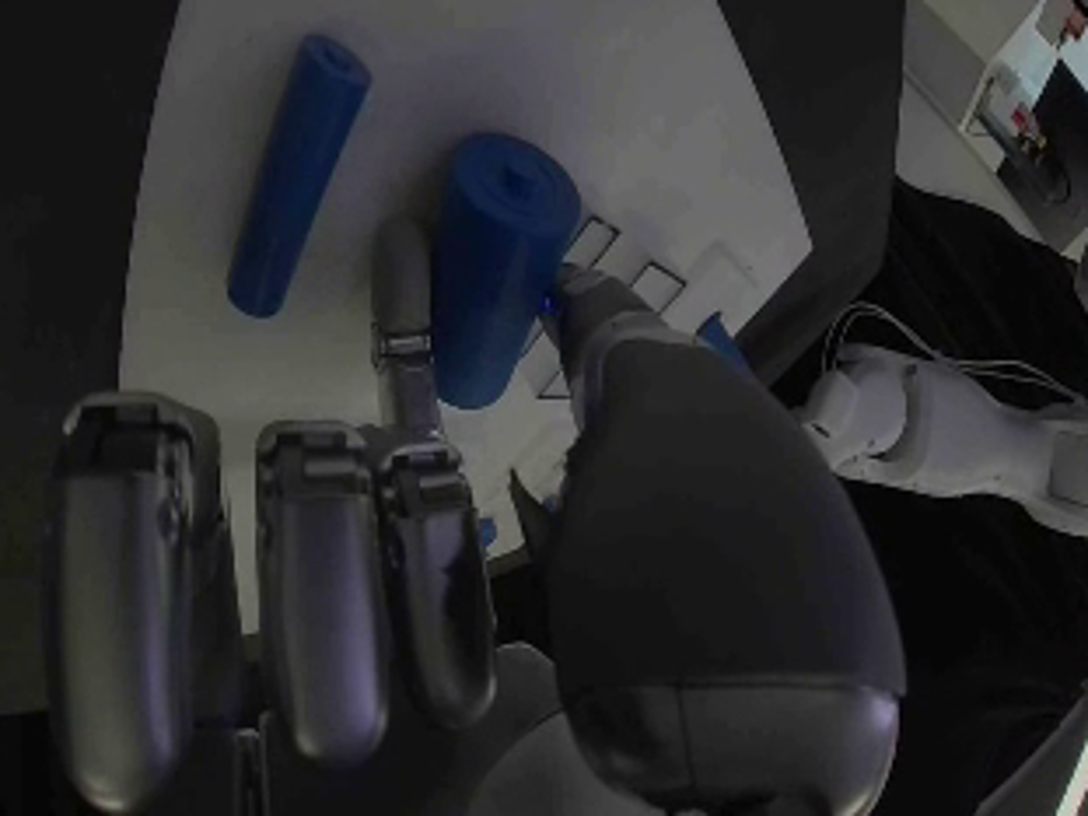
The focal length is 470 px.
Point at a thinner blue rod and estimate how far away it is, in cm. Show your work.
Position in the image: (299, 166)
Edges: (238, 308), (342, 48)
Apparent span = sqrt((342 - 238)^2 + (308 - 48)^2) = 280 px
True span: about 5.0 cm
Distance from the camera = focal length * true span / apparent span = 470 * 5.0 / 280 = 8.4 cm
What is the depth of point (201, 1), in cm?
6.4
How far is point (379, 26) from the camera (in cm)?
8.5
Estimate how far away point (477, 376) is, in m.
0.13
